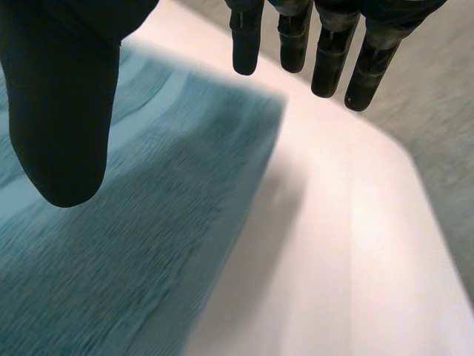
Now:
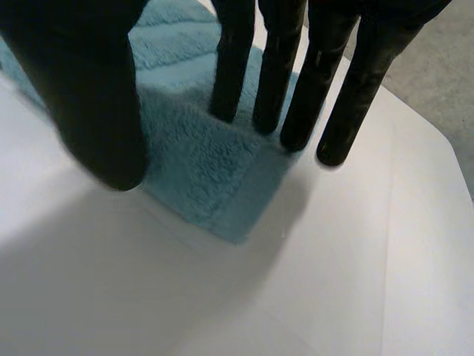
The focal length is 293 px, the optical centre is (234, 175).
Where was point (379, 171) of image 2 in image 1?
[335, 224]
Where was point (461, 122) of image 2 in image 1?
[417, 130]
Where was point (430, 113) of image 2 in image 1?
[386, 124]
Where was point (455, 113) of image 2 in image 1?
[410, 123]
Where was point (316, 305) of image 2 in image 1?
out of view
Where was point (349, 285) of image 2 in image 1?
out of view
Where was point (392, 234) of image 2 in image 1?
[354, 318]
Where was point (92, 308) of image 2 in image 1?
out of view
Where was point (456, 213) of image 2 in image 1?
[422, 249]
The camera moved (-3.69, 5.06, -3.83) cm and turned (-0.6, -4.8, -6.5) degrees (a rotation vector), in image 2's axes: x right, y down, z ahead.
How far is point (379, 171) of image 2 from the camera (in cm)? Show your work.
In image 1: (335, 224)
Lens distortion: small
With the camera's turn undone = (335, 224) rotated by (0.6, 4.8, 6.5) degrees = (357, 235)
Shift in y = 235 − 171 = 64 px
Pixels from centre = 235 − 175 = 60 px
Depth = (focal length × move down − pixels from centre × move ahead) ÷ shift = (293 × 5.06 − 60 × (-3.83)) ÷ 64 = (1482.58 − (-229.8)) ÷ 64 = 1712.38 ÷ 64 = 26.8 cm
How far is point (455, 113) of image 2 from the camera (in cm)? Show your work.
In image 1: (410, 123)
Lens distortion: small
With the camera's turn undone = (410, 123) rotated by (0.6, 4.8, 6.5) degrees = (451, 140)
Shift in y = 140 − 113 = 27 px
Pixels from centre = 140 − 175 = -35 px
Depth = (focal length × move down − pixels from centre × move ahead) ÷ shift = (293 × 5.06 − (-35) × (-3.83)) ÷ 27 = (1482.58 − 134.05) ÷ 27 = 1348.53 ÷ 27 = 49.9 cm
